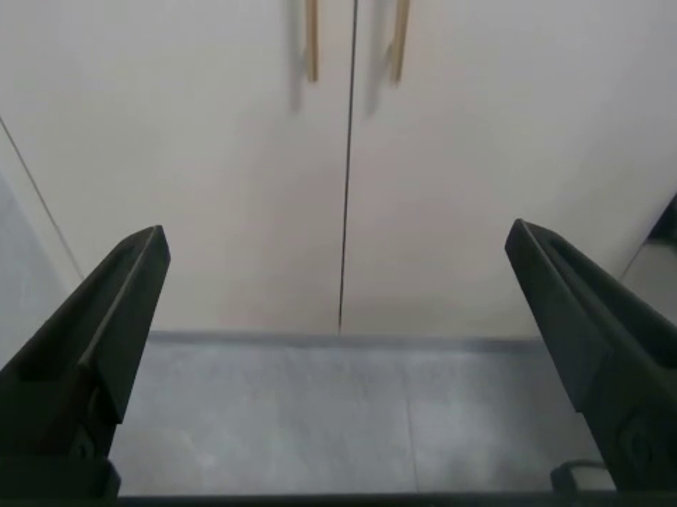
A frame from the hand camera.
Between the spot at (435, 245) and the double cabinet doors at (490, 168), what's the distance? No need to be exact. About 13 cm apart.
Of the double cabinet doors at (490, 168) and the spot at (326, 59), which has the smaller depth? The spot at (326, 59) is closest.
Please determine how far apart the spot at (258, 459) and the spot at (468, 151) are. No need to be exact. That's roughly 54 cm.
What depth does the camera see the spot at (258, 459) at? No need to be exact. Roughly 71 cm.
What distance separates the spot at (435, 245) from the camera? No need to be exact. Around 63 cm.
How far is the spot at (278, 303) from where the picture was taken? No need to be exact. 71 cm.
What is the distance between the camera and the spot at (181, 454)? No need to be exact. It's about 71 cm away.
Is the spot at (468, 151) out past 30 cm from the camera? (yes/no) Yes.
